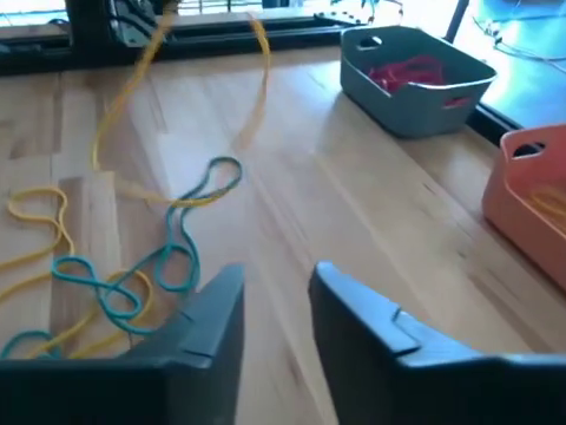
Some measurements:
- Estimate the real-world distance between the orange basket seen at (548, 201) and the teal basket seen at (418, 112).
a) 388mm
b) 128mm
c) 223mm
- b
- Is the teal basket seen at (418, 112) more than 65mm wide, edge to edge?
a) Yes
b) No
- a
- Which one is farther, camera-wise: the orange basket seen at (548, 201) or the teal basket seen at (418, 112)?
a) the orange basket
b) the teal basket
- b
